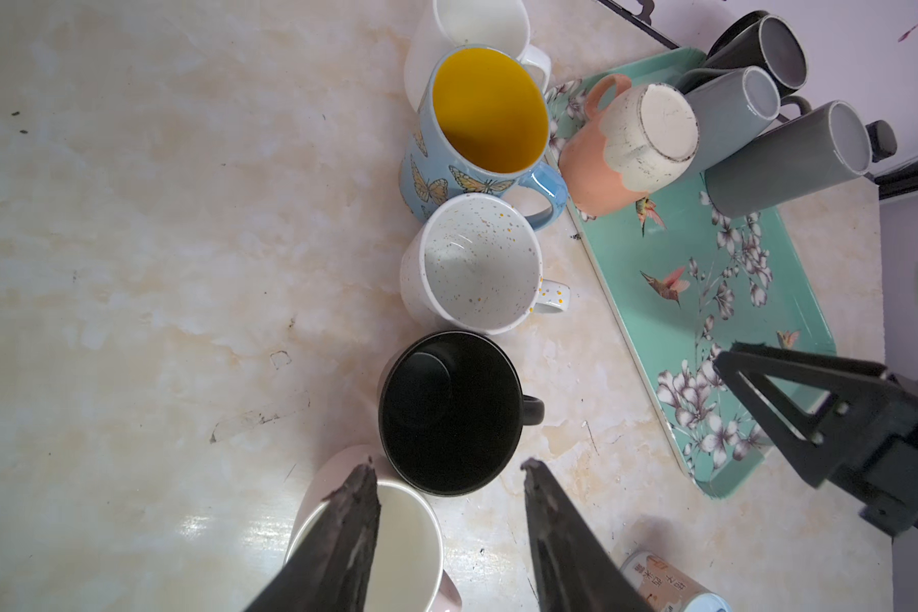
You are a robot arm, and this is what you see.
Q: Compute the distance along the gripper's forward axis from the finger tips to the can. Use centimetres.
A: Roughly 9 cm.
Q: Compute the distance along the gripper's forward axis from the finger tips to the handle seen at (x=540, y=179). Use centimetres.
A: Roughly 18 cm.
Q: Compute the distance along the gripper's forward axis from the finger tips to the mug seen at (x=483, y=100). Use centimetres.
A: Roughly 22 cm.
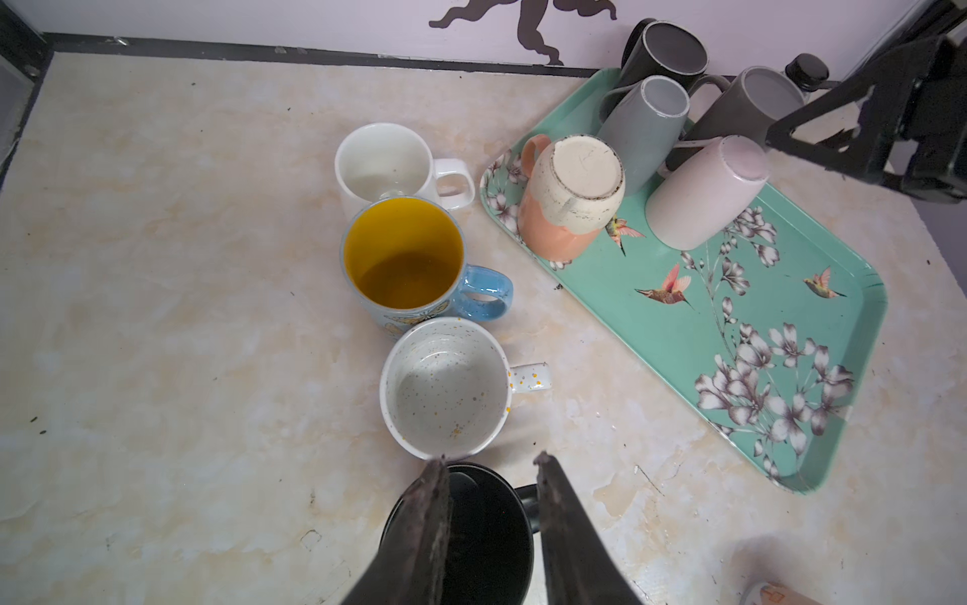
Q: Compute the distance along the gripper's forward axis from the finger tips to the pink mug seen at (x=575, y=173). Use centimetres.
A: Roughly 25 cm.
Q: Compute the distance along the gripper's forward axis from the finger tips to the tray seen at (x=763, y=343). Use centimetres.
A: Roughly 25 cm.
Q: Compute the distance along the gripper's forward axis from the finger tips to the stoneware mug seen at (x=448, y=381). Use centimetres.
A: Roughly 18 cm.
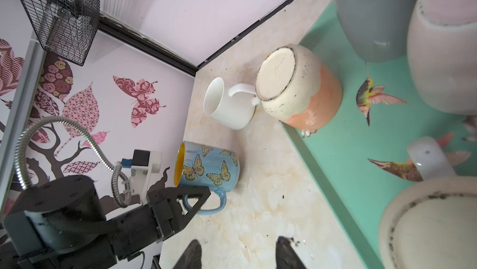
Q: Compute the distance along the gripper's forward axis from the finger tips to the mug seen at (x=229, y=103). Use centimetres.
A: Roughly 29 cm.
Q: Compute the distance along the gripper's forward axis from the finger tips to the handle seen at (x=239, y=88). Use centimetres.
A: Roughly 28 cm.
Q: Compute the distance along the gripper's forward axis from the finger tips to the green tray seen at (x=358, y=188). Use centimetres.
A: Roughly 11 cm.
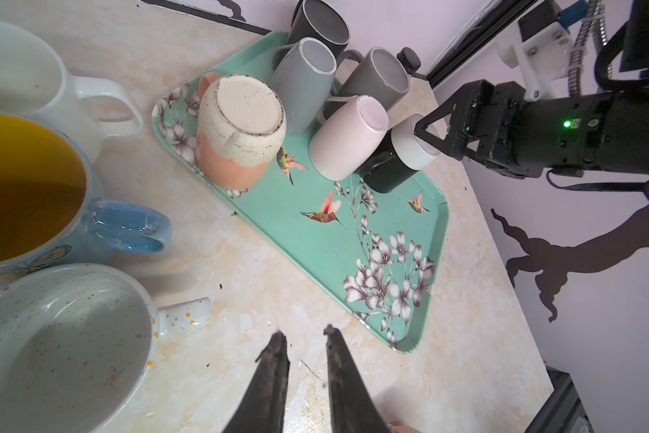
Q: Compute the distance along the gripper's forward axis from the finger tips to the pink cup. Use centimetres.
A: Roughly 25 cm.
Q: Compute the distance along the gripper's forward axis from the finger tips to the speckled mug seen at (x=55, y=347). Use centimetres.
A: Roughly 7 cm.
Q: Compute the distance along the gripper's forward axis from the finger tips to the handle seen at (x=91, y=86). Use centimetres.
A: Roughly 16 cm.
